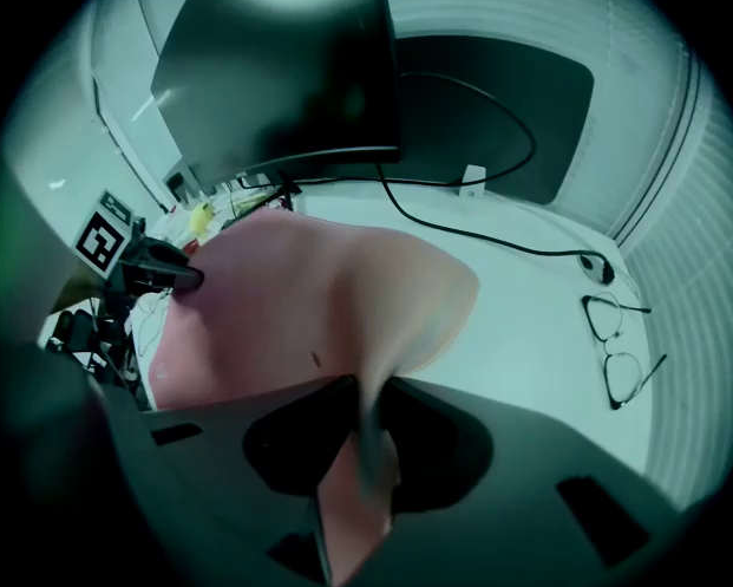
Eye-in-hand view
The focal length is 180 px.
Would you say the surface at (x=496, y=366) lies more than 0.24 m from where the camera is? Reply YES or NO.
NO

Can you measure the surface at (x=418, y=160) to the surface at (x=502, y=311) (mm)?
280 mm

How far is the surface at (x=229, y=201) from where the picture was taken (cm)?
47.4 cm

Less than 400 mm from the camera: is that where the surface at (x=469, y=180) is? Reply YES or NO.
YES

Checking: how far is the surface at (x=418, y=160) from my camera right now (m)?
0.264 m

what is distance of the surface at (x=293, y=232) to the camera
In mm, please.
220 mm

